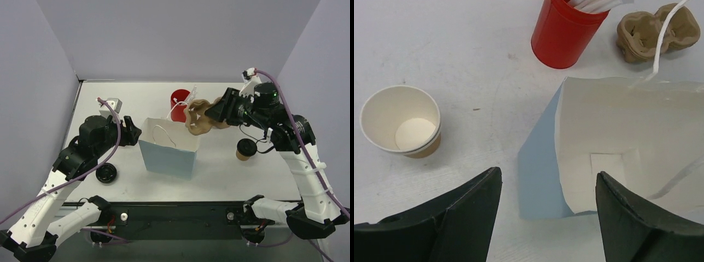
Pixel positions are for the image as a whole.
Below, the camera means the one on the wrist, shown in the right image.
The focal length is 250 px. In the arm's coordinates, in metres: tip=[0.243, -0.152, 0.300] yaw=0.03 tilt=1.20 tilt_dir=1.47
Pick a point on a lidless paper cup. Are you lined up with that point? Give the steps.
Lidless paper cup: at (401, 121)
Going straight down, the gripper lands at: (501, 204)
Error right in the image ~ -0.161 m
Error up in the image ~ 0.116 m
Image right, in the arm's axes = (cos(yaw), sin(yaw)) = (cos(0.03), sin(0.03)) = (1.000, 0.030)
Image up, in the arm's axes = (-sin(yaw), cos(yaw)) = (-0.030, 1.000)
Move = error right * image right + error up * image up = -0.161 * (1.000, 0.030) + 0.116 * (-0.030, 1.000) = (-0.164, 0.111) m
Goal = tip + move = (0.243, -0.152) + (-0.164, 0.111) = (0.079, -0.041) m
Distance to move = sqrt((-0.164)**2 + 0.111**2) = 0.198 m
Lined up (within 0.02 m)? 0.198 >= 0.02, so no
